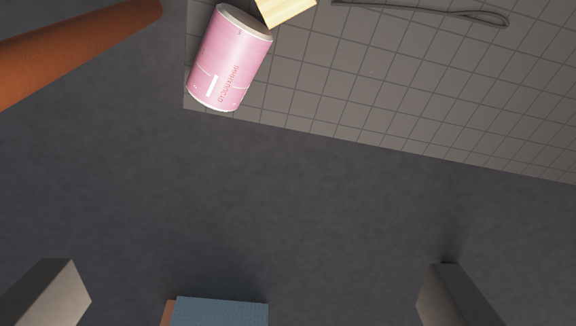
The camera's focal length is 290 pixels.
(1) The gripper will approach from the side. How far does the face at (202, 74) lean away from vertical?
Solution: 55°
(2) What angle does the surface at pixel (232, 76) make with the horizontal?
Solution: 18°
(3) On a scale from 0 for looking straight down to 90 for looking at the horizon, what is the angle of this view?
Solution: 36°
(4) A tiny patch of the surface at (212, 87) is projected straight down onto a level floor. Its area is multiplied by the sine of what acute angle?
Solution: 84°
